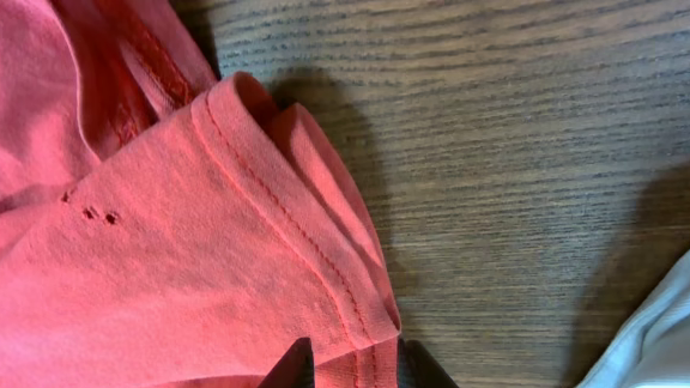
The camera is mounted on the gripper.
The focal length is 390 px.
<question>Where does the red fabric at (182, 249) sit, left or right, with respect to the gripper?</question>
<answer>Left.</answer>
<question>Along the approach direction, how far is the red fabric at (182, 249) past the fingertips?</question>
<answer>The red fabric at (182, 249): 0.8 in.</answer>
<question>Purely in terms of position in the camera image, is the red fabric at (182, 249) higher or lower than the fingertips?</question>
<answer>In the camera image, the red fabric at (182, 249) appears higher than the fingertips.</answer>
